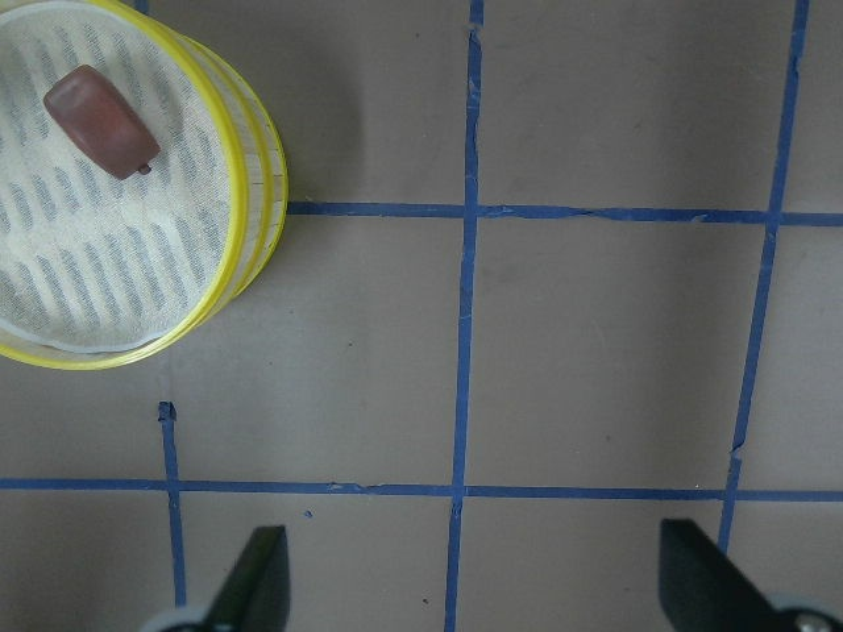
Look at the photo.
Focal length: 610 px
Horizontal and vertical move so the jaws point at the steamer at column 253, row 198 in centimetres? 11.8 cm to the left and 10.8 cm up
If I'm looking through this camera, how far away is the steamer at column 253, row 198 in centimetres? 37.3 cm
